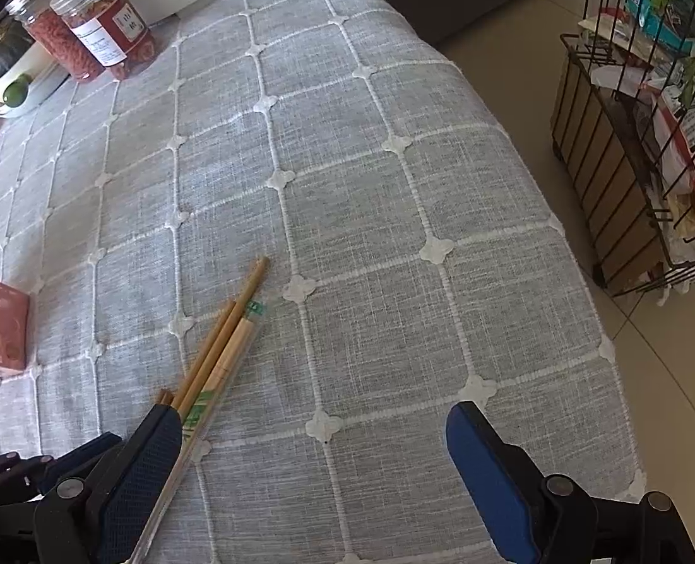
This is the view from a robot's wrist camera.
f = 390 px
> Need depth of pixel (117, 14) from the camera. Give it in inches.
approx. 9.1 in
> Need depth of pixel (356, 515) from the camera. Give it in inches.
approx. 6.0 in
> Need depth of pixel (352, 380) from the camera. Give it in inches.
approx. 6.9 in
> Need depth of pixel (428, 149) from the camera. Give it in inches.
approx. 8.1 in
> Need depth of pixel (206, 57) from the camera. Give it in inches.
approx. 10.9 in
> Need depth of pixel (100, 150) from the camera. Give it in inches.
approx. 10.6 in
